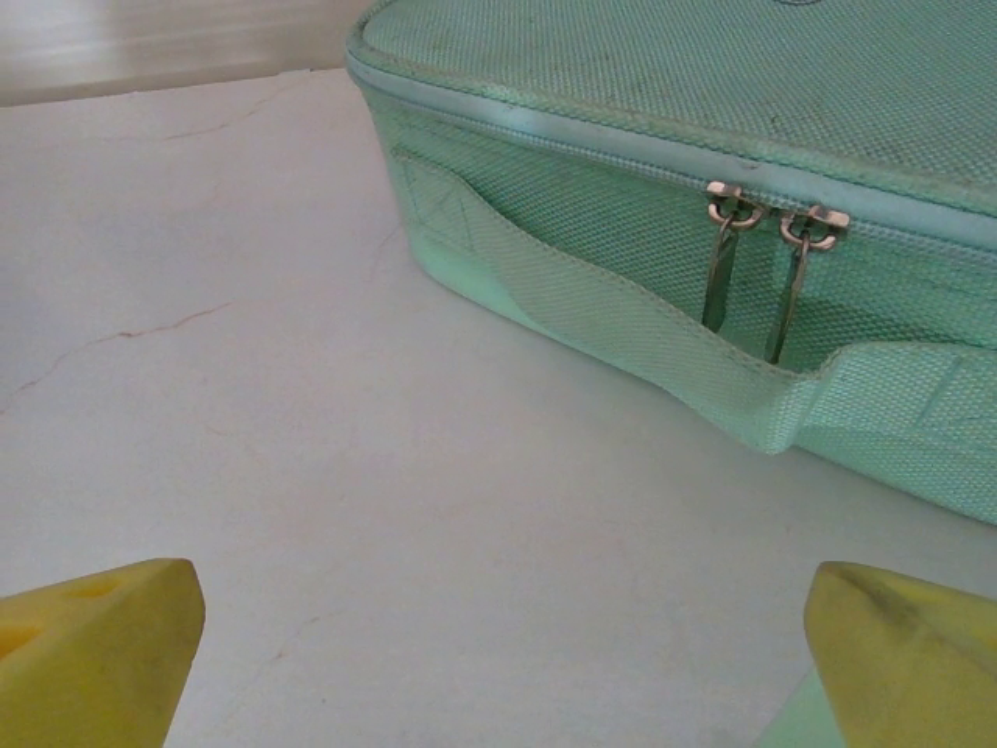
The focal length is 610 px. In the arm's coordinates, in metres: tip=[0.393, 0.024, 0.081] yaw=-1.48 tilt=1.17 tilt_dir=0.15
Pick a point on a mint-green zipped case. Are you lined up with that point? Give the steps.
Mint-green zipped case: at (701, 203)
Where the gripper would land if lowered vertically: (543, 695)
Offset right in the picture: about 0.043 m
Offset up in the picture: about 0.077 m
Picture right, in the arm's axes = (cos(yaw), sin(yaw)) = (cos(-1.48), sin(-1.48)) = (0.091, -0.996)
Picture up, in the arm's axes = (-sin(yaw), cos(yaw)) = (0.996, 0.091)
Move = offset right * picture right + offset up * picture up = 0.043 * (0.091, -0.996) + 0.077 * (0.996, 0.091) = (0.081, -0.036) m
New position = tip + move = (0.393, 0.024) + (0.081, -0.036) = (0.474, -0.012) m
Distance to move = sqrt(0.081^2 + (-0.036)^2) = 0.089 m
Lined up (within 0.02 m)? 0.089 >= 0.02, so no
